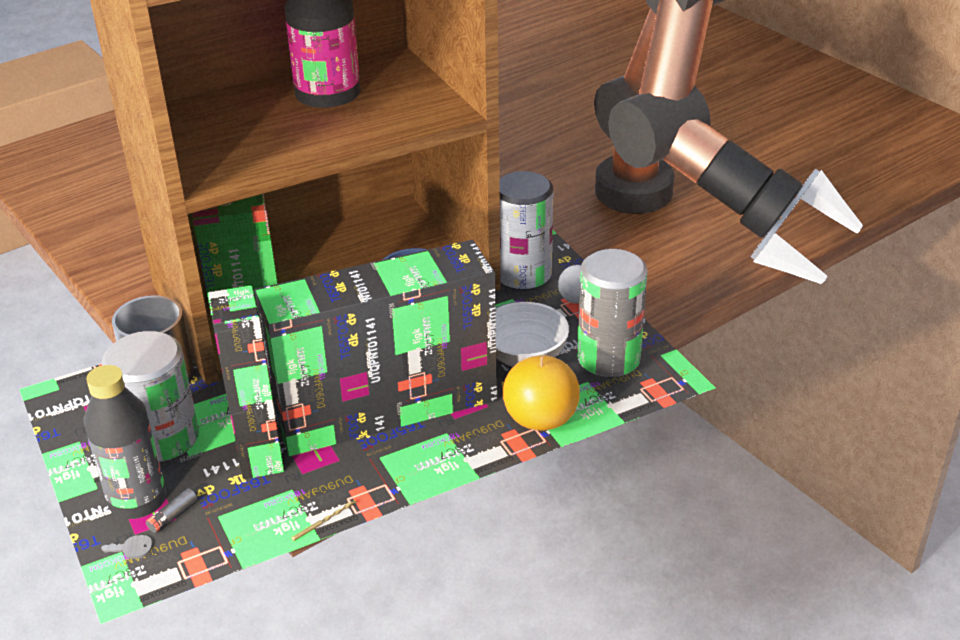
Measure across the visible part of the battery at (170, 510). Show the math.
Physical size ≈ 5.2 cm
Edges: (149, 528), (194, 493)
Apparent size = √((194 - 149)² + (528 - 493)²) = 57 px
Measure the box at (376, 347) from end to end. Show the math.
Physical size ≈ 22.1 cm
Edges: (268, 373), (494, 321)
Apparent size = √((494 - 268)² + (373 - 321)²) = 232 px
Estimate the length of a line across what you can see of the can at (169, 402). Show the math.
Physical size ≈ 12.3 cm
Edges: (130, 335), (193, 444)
Apparent size = √((193 - 130)² + (444 - 335)²) = 126 px
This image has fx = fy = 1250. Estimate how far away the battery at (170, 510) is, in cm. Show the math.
Distance from the camera = focal length × physical size / apparent size = 1250 × 5.2 / 57 = 114.0 cm
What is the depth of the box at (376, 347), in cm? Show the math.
Distance from the camera = focal length × physical size / apparent size = 1250 × 22.1 / 232 = 119.1 cm
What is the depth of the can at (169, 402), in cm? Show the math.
Distance from the camera = focal length × physical size / apparent size = 1250 × 12.3 / 126 = 122.0 cm
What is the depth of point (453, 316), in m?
1.187
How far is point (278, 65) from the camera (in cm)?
136.6
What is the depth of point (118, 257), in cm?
149.0
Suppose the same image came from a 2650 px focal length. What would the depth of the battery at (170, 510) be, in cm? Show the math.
Distance from the camera = focal length × physical size / apparent size = 2650 × 5.2 / 57 = 241.8 cm
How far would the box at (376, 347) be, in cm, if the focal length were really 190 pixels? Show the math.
Distance from the camera = focal length × physical size / apparent size = 190 × 22.1 / 232 = 18.1 cm
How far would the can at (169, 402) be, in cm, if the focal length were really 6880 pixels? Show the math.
Distance from the camera = focal length × physical size / apparent size = 6880 × 12.3 / 126 = 671.6 cm
